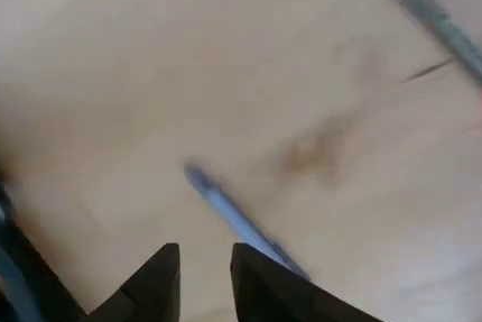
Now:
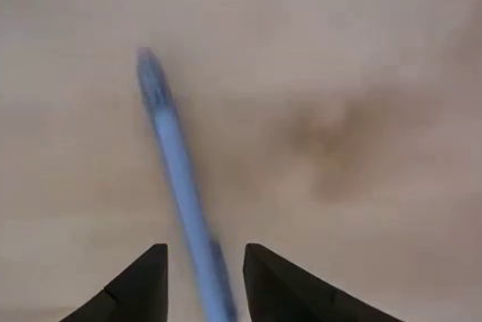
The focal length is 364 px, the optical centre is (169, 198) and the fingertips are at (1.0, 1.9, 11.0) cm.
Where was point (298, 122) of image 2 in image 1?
[289, 156]
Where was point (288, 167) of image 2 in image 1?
[296, 182]
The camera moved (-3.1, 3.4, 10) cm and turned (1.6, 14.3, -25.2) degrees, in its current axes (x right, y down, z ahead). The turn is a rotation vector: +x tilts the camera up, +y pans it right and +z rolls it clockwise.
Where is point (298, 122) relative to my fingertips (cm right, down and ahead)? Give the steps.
Match in image 1: (289, 156)
Lens distortion: small
With the camera's turn undone = (289, 156) rotated by (-1.6, -14.3, 25.2) degrees = (201, 201)
Disparity in x = 201 - 298 = -97 px
Pixels from centre = 201 - 169 = 32 px
Depth = (focal length × move right - pixels from centre × move ahead) / disparity = (364 × (-3.1) - 32 × 10) / (-97) = (-1128.4 - 320) / (-97) = -1448.4 / (-97) = 14.9 cm
Right of the camera = (x - centre x) × depth / focal length = (298 - 169) × 14.9 / 364 = 5.3 cm
Down from the camera = (y - centre y) × depth / focal length = (122 - 198) × 14.9 / 364 = -3.1 cm
Offset = (right, down, depth) - fingertips = (5.3, -3.1, 14.9) - (1.0, 1.9, 11.0) = (4.3, -5.0, 3.9) cm
Would the fingertips close on that exact spot? no
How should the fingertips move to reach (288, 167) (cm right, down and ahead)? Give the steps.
Match in image 1: (296, 182)
Lens distortion: small
With the camera's turn undone = (296, 182) rotated by (-1.6, -14.3, 25.2) degrees = (196, 226)
Disparity in x = 196 - 288 = -92 px
Pixels from centre = 196 - 169 = 27 px
Depth = (focal length × move right - pixels from centre × move ahead) / disparity = (364 × (-3.1) - 27 × 10) / (-92) = (-1128.4 - 270) / (-92) = -1398.4 / (-92) = 15.2 cm
Right of the camera = (x - centre x) × depth / focal length = (288 - 169) × 15.2 / 364 = 5.0 cm
Down from the camera = (y - centre y) × depth / focal length = (167 - 198) × 15.2 / 364 = -1.3 cm
Offset = (right, down, depth) - fingertips = (5.0, -1.3, 15.2) - (1.0, 1.9, 11.0) = (4.0, -3.2, 4.2) cm
Would the fingertips close on that exact spot? no
